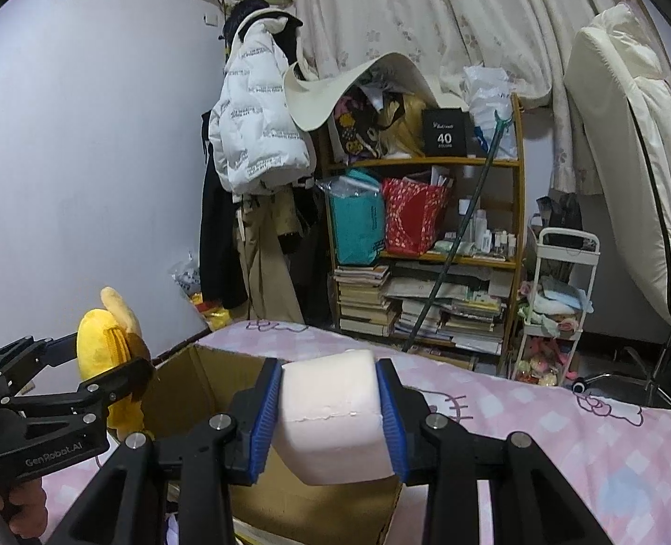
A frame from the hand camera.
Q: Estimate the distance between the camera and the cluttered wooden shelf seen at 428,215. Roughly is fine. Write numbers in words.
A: thirty-six inches
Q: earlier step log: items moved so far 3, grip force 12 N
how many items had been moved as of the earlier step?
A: 3 items had been moved by then.
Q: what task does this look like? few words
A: moving items into or out of a box
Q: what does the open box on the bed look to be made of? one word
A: cardboard
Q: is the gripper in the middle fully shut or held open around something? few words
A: held open around an object
